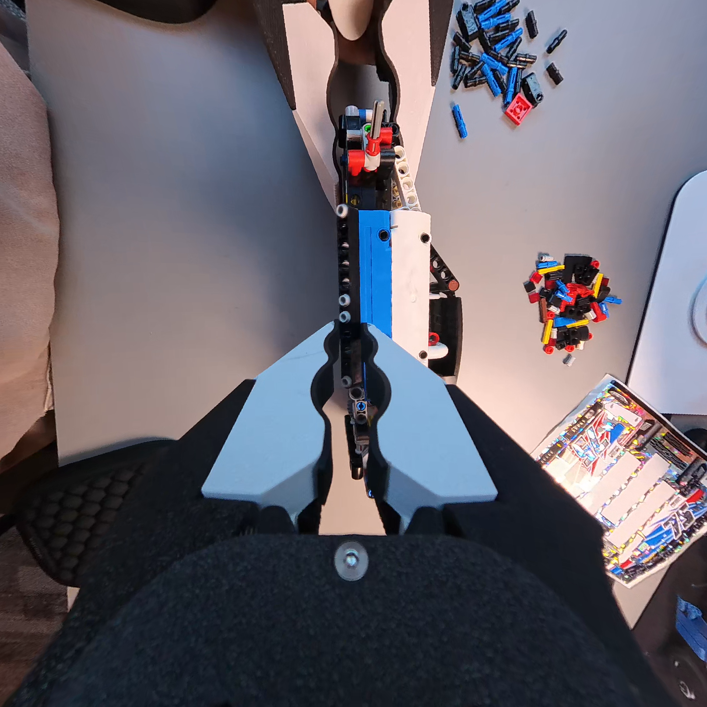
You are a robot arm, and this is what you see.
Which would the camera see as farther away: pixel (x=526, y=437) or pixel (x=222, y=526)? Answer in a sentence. Between pixel (x=526, y=437) and pixel (x=222, y=526), the more distant from the lens is pixel (x=526, y=437).
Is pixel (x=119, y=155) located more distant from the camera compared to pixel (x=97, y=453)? nope
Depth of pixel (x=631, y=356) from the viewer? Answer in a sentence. From the lens, pixel (x=631, y=356) is about 0.296 metres away.
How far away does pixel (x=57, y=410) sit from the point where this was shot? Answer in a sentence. From where the picture was taken, pixel (x=57, y=410) is about 0.275 metres away.
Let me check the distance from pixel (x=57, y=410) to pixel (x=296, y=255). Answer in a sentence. From pixel (x=57, y=410) to pixel (x=296, y=255) it is 0.263 metres.
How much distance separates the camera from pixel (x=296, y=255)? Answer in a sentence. In camera coordinates, pixel (x=296, y=255) has a depth of 0.260 metres.
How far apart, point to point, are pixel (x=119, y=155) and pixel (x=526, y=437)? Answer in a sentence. Between pixel (x=119, y=155) and pixel (x=526, y=437), the distance is 0.447 metres.
